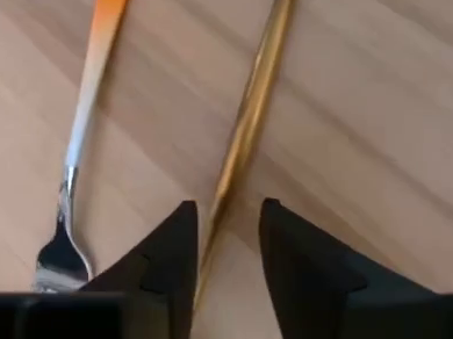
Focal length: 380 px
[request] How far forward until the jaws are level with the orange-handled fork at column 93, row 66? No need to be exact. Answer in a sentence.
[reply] Along the gripper's pointing direction, the orange-handled fork at column 93, row 66 lies ahead of the fingertips by 48mm.
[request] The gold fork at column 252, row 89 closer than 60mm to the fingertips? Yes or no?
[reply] Yes.
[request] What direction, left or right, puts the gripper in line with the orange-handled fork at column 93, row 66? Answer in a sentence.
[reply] To line up with the orange-handled fork at column 93, row 66, the gripper must shift left.
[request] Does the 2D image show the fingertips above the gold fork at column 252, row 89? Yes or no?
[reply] No.
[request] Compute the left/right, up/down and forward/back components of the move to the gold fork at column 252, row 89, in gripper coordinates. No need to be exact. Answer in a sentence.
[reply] The gripper should go 8mm to the right, 30mm up and 31mm forward.
